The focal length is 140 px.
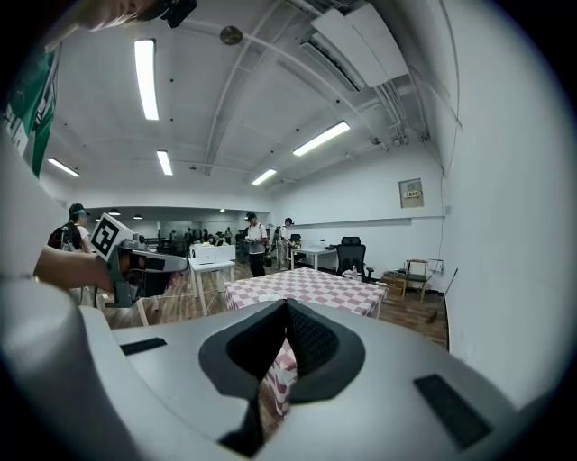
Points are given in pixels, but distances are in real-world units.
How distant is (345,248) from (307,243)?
1.367 meters

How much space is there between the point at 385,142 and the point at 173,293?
5233 millimetres

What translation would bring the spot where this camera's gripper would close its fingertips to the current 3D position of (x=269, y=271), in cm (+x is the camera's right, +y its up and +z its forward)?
(-53.3, -107.3, 381.0)

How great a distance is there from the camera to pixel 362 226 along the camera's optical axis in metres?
2.942

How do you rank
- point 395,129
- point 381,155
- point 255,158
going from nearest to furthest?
1. point 395,129
2. point 381,155
3. point 255,158

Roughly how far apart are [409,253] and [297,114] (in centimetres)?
338.5

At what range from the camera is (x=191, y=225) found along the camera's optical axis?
15.119 ft

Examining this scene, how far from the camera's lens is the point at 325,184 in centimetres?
361.5

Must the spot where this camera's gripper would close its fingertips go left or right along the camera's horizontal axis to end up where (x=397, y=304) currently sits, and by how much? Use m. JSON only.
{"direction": "right", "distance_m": 1.754}

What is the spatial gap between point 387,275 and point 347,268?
3.483 ft

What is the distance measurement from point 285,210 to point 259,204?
3.577 feet

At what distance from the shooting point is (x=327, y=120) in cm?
210.0

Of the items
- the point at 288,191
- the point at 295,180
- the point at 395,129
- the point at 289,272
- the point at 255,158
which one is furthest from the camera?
the point at 288,191

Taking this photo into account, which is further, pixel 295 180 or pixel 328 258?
pixel 295 180

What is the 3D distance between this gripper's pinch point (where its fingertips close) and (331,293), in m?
0.992

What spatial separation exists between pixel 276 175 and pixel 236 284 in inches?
155.30

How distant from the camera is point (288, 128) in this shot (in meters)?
2.416

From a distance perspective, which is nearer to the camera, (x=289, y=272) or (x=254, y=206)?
(x=289, y=272)

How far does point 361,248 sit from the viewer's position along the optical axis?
2.170 meters

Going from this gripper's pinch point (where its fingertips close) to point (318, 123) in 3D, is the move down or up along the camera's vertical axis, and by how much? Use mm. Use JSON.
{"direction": "up", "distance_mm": 2210}

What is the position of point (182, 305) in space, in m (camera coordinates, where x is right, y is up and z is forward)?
(-1.748, -1.209, 1.787)

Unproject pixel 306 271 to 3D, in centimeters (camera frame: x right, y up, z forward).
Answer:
(21.5, -44.2, 153.7)

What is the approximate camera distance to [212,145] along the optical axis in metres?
2.872

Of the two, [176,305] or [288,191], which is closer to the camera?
[176,305]

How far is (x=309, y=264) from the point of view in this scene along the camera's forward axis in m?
4.345

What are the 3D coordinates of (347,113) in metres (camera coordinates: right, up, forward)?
(1.057, 2.108, 1.833)

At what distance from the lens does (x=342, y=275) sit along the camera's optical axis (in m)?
2.121
